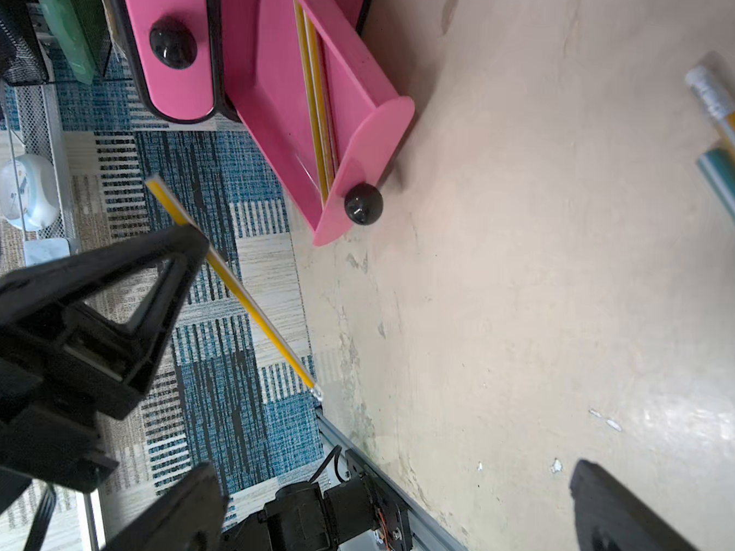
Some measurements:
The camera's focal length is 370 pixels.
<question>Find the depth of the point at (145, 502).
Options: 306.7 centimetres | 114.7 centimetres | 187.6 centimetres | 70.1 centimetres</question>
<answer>70.1 centimetres</answer>
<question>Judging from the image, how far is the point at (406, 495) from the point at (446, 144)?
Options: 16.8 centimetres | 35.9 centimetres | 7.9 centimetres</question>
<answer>35.9 centimetres</answer>
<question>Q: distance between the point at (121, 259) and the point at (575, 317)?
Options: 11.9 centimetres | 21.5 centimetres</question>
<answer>21.5 centimetres</answer>
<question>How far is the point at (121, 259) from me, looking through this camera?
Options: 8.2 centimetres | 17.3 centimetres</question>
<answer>17.3 centimetres</answer>
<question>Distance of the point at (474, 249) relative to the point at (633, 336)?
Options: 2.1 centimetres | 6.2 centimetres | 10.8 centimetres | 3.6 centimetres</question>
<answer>10.8 centimetres</answer>
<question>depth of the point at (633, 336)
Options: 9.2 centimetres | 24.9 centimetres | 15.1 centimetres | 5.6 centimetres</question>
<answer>15.1 centimetres</answer>
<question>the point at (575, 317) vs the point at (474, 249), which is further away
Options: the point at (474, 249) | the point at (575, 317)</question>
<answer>the point at (474, 249)</answer>
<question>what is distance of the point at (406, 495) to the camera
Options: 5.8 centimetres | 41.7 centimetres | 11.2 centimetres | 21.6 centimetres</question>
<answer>41.7 centimetres</answer>
